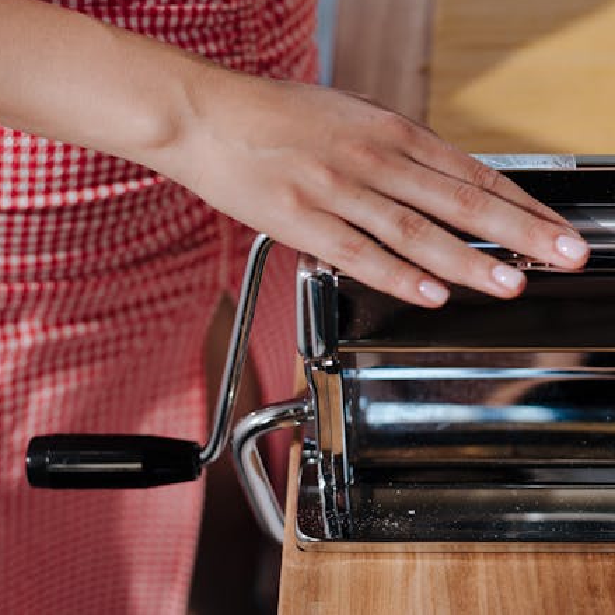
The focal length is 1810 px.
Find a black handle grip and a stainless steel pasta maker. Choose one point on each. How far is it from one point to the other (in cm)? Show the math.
Black handle grip: pixel (109, 461), depth ≈ 79.7 cm
Stainless steel pasta maker: pixel (509, 387), depth ≈ 81.3 cm
Gap in the image plane ≈ 17.9 cm
Depth gap = 81.3 - 79.7 = 1.6 cm
Straight-line distance = √(gap in the image plane² + depth gap²) = √(17.9² + 1.6²) = 18.0 cm
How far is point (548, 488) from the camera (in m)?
0.799
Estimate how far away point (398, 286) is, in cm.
72.6
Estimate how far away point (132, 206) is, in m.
0.902
